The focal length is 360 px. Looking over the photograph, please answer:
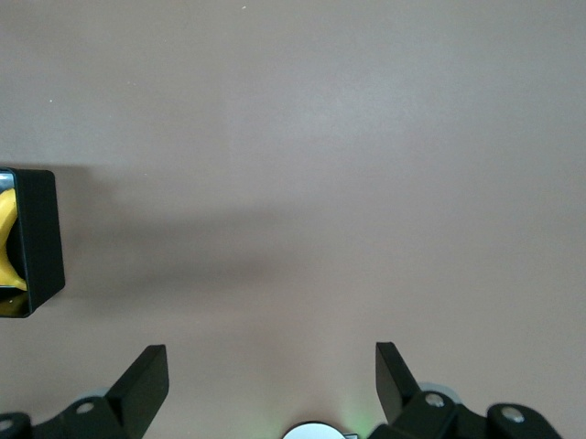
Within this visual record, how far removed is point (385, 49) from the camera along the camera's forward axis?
57.6 centimetres

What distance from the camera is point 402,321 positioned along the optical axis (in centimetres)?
67.2

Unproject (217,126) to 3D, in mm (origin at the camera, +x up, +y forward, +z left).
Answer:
(161, 604, 133)

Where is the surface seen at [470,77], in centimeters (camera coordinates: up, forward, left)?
(23.8, 58.2, -29.0)

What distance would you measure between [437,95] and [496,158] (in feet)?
0.50

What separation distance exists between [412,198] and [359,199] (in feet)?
0.31

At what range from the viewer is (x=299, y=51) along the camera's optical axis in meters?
0.58

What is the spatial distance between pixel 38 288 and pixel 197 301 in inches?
10.19

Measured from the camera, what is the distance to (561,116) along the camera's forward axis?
59.2cm

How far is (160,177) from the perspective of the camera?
623 millimetres

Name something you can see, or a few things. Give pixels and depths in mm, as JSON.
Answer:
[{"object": "box", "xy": [41, 238], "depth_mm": 581}]

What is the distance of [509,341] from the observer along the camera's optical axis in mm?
678

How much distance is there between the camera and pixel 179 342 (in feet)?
2.26

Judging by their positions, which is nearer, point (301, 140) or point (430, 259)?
point (301, 140)

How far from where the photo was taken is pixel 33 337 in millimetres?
691

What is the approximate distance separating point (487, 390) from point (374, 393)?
226 mm

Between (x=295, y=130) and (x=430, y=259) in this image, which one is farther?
(x=430, y=259)
